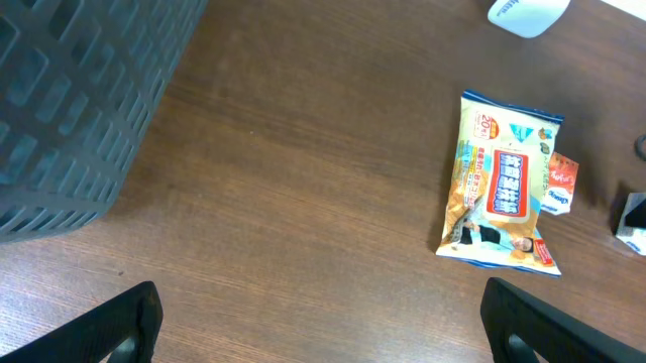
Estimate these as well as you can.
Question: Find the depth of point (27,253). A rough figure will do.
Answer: 12 inches.

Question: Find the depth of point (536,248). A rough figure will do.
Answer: 16 inches.

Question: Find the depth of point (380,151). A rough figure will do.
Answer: 16 inches.

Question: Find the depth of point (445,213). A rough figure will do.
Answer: 16 inches.

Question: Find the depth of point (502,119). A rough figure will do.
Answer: 16 inches.

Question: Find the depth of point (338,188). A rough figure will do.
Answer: 15 inches.

